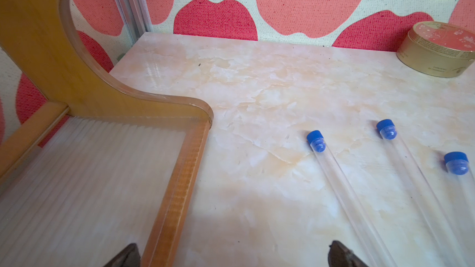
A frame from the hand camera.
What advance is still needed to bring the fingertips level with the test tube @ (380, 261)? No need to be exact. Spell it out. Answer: twenty-eight millimetres
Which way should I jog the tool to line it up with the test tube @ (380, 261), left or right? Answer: right
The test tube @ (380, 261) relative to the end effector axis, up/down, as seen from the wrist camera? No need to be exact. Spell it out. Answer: down: fifty-two millimetres
